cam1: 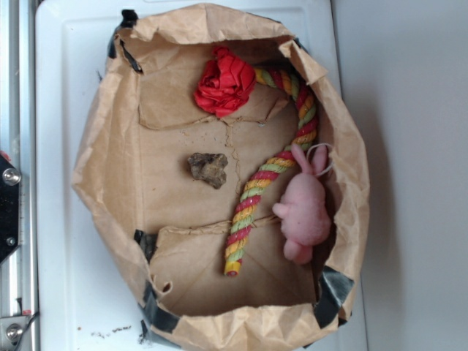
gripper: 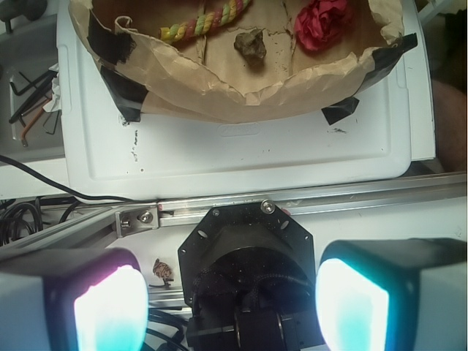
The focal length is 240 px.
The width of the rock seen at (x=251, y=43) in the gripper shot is 3 centimeters.
